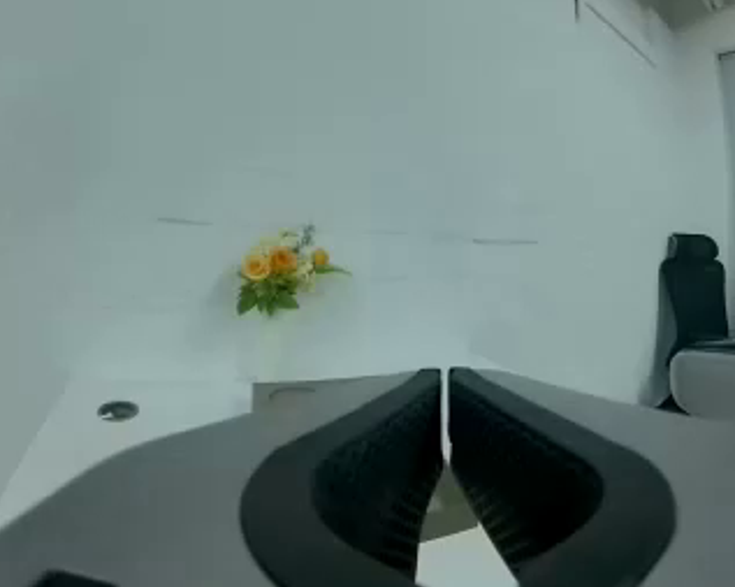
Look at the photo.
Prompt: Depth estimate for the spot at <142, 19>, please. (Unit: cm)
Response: 49.0 centimetres

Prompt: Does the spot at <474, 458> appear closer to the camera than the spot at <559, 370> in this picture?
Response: yes

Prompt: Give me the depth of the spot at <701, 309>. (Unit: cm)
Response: 142.8 centimetres

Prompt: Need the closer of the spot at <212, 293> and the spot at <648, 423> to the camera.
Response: the spot at <648, 423>

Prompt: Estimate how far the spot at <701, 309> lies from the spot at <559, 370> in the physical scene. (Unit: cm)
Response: 115.8 centimetres

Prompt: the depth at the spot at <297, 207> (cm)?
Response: 69.6 centimetres

